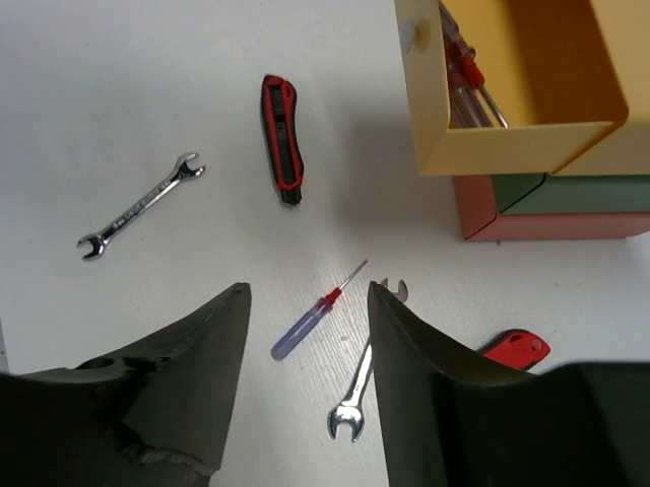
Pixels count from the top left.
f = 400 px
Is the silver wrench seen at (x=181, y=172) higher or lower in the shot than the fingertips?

higher

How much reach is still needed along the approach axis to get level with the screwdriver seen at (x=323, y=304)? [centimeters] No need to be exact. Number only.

12

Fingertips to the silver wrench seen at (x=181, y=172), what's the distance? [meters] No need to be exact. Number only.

0.31

